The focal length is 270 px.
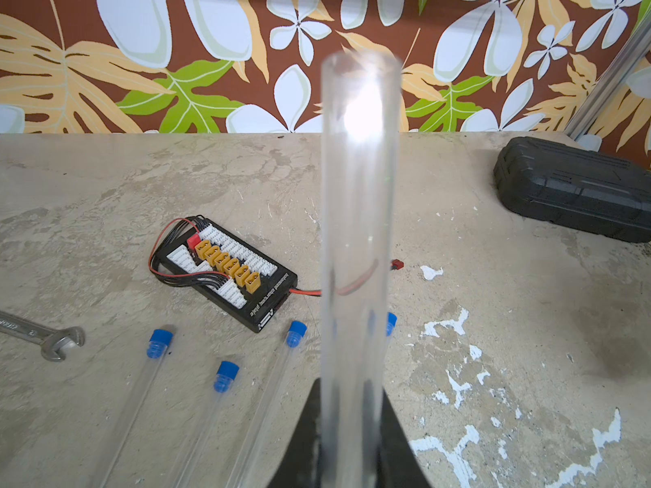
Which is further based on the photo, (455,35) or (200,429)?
(455,35)

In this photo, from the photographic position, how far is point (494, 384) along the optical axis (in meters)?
0.26

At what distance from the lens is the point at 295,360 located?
264mm

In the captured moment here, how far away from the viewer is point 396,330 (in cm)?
28.9

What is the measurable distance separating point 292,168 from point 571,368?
0.43m

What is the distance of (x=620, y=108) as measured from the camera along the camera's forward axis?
579mm

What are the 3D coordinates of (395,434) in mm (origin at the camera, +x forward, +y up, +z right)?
(63, -41, 16)

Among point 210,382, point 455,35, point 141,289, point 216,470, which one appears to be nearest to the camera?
point 216,470

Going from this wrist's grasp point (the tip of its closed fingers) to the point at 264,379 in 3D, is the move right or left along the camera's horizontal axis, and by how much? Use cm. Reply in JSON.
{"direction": "left", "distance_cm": 6.1}

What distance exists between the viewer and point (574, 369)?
0.27 metres

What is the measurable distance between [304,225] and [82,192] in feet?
0.94

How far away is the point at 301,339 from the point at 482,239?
0.29m

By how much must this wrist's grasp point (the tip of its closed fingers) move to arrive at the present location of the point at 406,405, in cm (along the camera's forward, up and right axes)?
(15.0, -8.8, 6.6)

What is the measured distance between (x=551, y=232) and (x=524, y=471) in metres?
0.33

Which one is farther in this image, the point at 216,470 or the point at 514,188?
the point at 514,188

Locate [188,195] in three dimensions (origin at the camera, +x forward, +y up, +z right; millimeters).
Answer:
(389, 62, -185)

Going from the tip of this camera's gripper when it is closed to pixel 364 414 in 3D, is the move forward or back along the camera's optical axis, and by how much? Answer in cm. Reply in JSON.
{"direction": "back", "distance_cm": 3.2}

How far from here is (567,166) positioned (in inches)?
15.82

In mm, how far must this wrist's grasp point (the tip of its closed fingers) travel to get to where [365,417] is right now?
34

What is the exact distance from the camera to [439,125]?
0.59 metres

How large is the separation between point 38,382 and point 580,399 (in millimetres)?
488

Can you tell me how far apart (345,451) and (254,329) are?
0.22m

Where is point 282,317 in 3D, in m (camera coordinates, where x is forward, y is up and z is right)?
(0.290, -0.071, -0.044)

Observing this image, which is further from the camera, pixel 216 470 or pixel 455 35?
pixel 455 35

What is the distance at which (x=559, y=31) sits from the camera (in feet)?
1.61

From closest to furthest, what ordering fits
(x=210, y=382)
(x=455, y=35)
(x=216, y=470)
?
(x=216, y=470), (x=210, y=382), (x=455, y=35)

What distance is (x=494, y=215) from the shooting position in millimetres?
418
